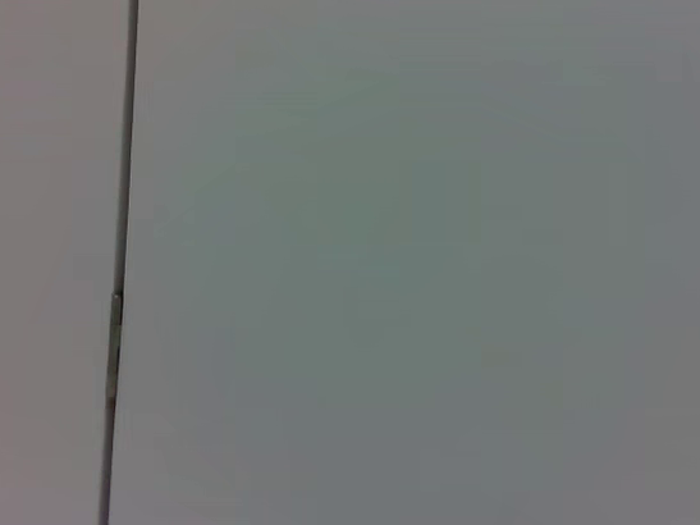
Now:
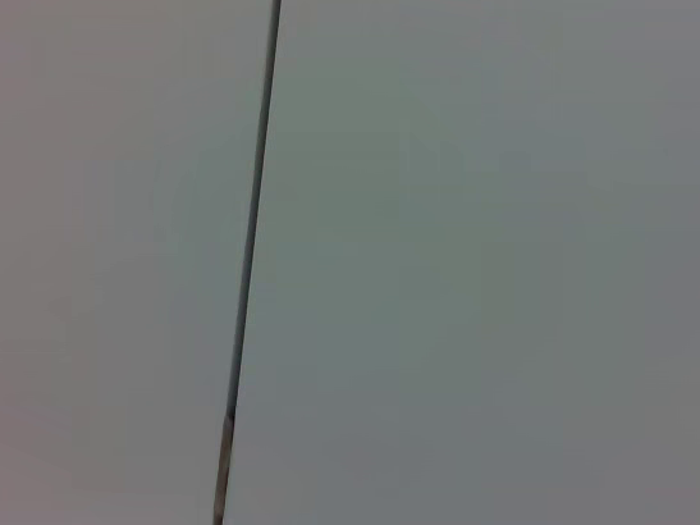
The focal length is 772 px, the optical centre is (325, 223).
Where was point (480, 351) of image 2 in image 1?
[378, 219]
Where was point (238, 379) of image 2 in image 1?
[125, 262]
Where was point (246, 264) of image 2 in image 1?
[126, 136]
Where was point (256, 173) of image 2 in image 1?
[132, 34]
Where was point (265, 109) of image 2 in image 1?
out of view
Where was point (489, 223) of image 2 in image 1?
[385, 81]
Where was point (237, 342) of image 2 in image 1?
[121, 222]
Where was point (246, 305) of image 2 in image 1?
[129, 182]
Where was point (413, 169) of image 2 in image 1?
[303, 24]
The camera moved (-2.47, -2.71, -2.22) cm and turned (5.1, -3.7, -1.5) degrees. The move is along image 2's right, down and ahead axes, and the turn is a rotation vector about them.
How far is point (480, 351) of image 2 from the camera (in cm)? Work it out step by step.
Same point in image 1: (378, 219)
Lens distortion: small
Corrected for the turn = (378, 219) rotated by (-5.1, 3.7, 1.5) degrees = (428, 290)
Parallax in y = 290 − 351 = -61 px
Pixels from centre = 290 − 223 = 67 px
Depth = (focal length × move down − pixels from centre × move ahead) ÷ parallax = (772 × (-2.71) − 67 × (-2.22)) ÷ (-61) = (-2092.12 − (-148.74)) ÷ (-61) = -1943.38 ÷ (-61) = 31.9 cm
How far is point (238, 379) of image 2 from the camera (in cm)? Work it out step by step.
Same point in image 1: (125, 262)
Lens distortion: small
Corrected for the turn = (125, 262) rotated by (-5.1, 3.7, 1.5) degrees = (174, 326)
Parallax in x = 174 − 238 = -64 px
Pixels from centre = 174 − 325 = -151 px
Depth = (focal length × move right − pixels from centre × move ahead) ÷ parallax = (772 × (-2.47) − (-151) × (-2.22)) ÷ (-64) = (-1906.84 − 335.22) ÷ (-64) = -2242.06 ÷ (-64) = 35.0 cm
